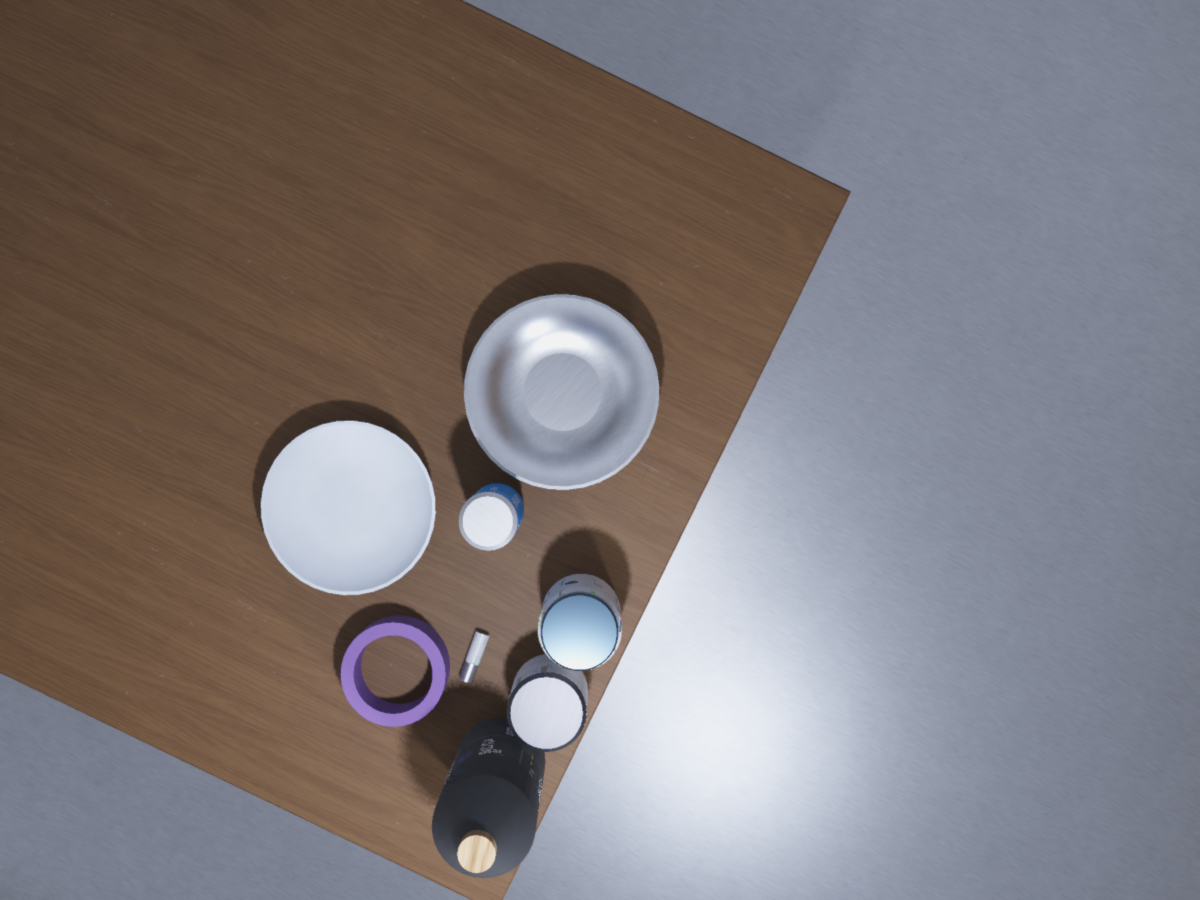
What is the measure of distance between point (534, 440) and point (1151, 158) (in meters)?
1.297

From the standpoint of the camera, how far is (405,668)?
1564mm

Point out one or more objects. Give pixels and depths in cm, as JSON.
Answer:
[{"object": "jar", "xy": [580, 622], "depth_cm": 143.1}, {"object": "battery", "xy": [474, 656], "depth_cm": 154.9}]

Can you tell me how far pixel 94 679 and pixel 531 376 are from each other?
1.727 feet

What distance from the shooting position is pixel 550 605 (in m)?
1.438

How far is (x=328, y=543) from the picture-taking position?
155.5 cm

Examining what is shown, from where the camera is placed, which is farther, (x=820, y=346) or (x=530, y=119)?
(x=820, y=346)

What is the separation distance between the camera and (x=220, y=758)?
156.8cm

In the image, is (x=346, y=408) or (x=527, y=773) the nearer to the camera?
(x=527, y=773)

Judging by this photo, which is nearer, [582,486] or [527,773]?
[527,773]

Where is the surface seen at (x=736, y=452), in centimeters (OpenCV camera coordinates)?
(20.7, 0.4, 240.1)

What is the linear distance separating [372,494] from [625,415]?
260 mm

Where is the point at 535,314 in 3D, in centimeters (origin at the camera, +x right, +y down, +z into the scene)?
(-6.2, -13.1, 152.4)

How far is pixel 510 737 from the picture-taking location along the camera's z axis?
1486 mm

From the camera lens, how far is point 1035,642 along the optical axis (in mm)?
2412

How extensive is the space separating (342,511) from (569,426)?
0.238 metres

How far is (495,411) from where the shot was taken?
1539 mm

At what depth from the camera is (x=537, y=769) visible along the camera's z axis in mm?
1462
